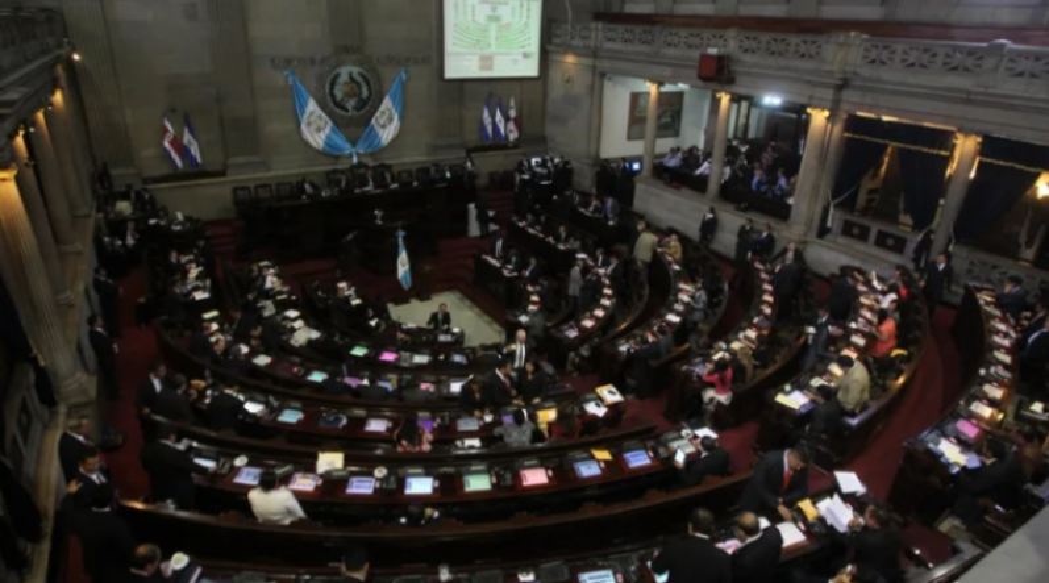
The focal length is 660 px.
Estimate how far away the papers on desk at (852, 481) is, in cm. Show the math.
Edges: (833, 472), (866, 491)
Real span ≈ 42.6 cm
Span in pixels = √((866 − 833)² + (491 − 472)²) = 38 px
Depth = focal length × real span / span in pixels = 660 × 42.6 / 38 = 739.9 cm
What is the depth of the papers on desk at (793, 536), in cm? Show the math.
Edges: (784, 521), (792, 546)
Real span ≈ 26.4 cm
Span in pixels = √((792 − 784)² + (546 − 521)²) = 26 px
Depth = focal length × real span / span in pixels = 660 × 26.4 / 26 = 670.2 cm
